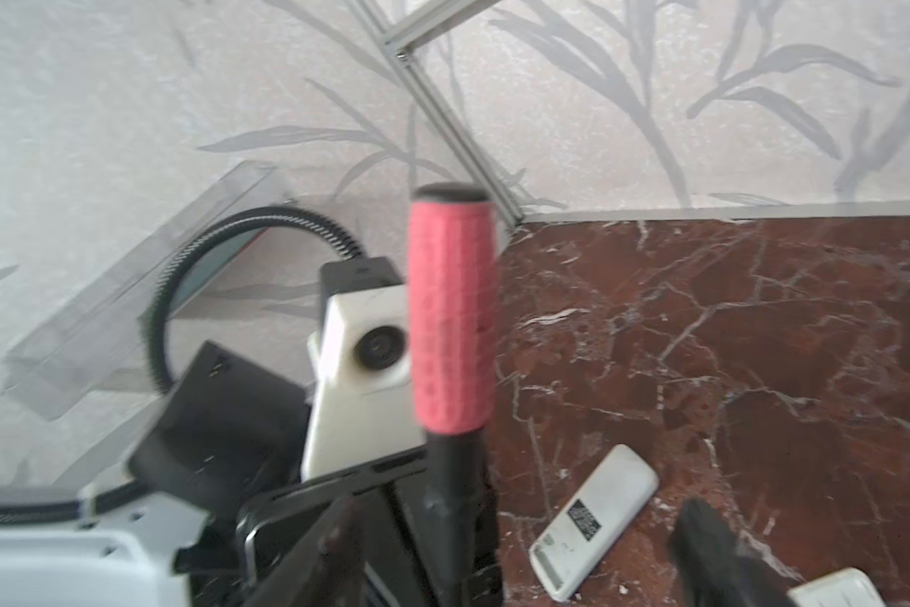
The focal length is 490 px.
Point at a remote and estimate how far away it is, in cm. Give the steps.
Pixel: (585, 530)
Edge pixels: (567, 504), (614, 541)
Apparent span = √((614 − 567)² + (541 − 504)²) = 60 px
Real span ≈ 5.1 cm
Distance = focal length × real span / apparent span = 490 × 5.1 / 60 = 41.6 cm
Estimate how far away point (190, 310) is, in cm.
70.3
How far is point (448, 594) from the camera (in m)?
0.150
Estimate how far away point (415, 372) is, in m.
0.113
